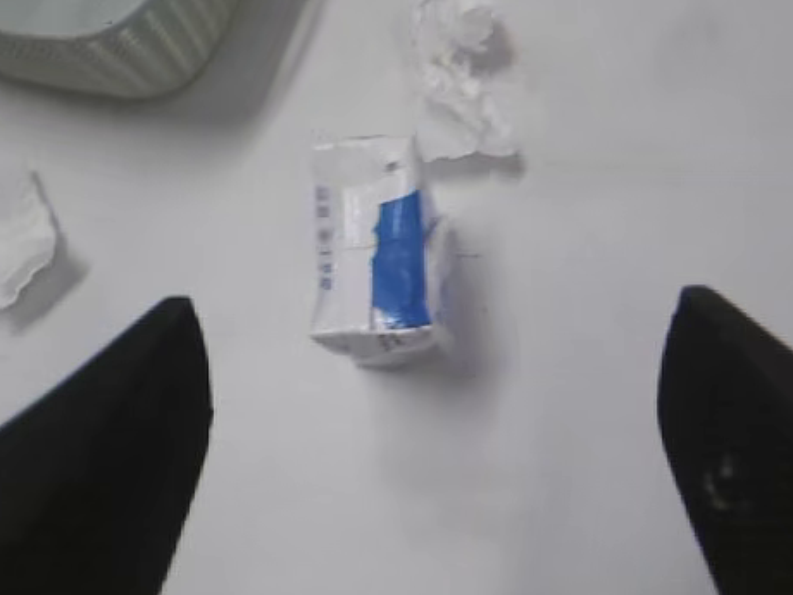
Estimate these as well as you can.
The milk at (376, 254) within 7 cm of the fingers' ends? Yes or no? no
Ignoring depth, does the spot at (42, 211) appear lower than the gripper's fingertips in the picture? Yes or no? No.
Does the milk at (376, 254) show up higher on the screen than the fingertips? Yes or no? Yes.
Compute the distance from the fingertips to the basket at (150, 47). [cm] From the end effector fingertips to the basket at (150, 47) it is 24.0 cm.
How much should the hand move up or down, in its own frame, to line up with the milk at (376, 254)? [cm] The up/down offset of the milk at (376, 254) from the tool axis, in the gripper's frame, is 4.8 cm down.
